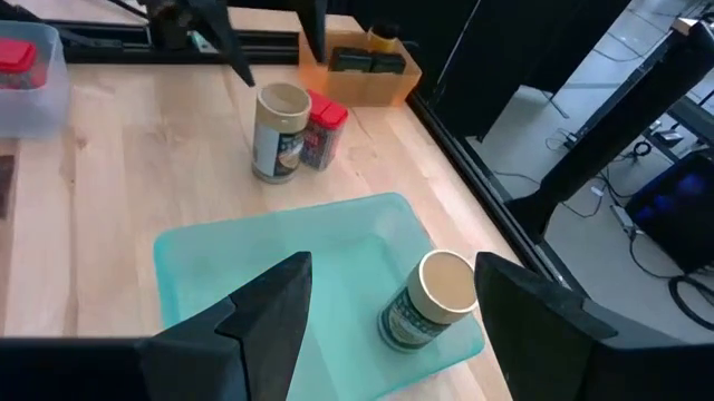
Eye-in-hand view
On the horizontal axis of the image, the red-capped jar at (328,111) is positioned relative to the gripper on the left.
Sliding the teal tray at (363,235) over to the red-capped jar would move it in the image in this vertical direction: up.
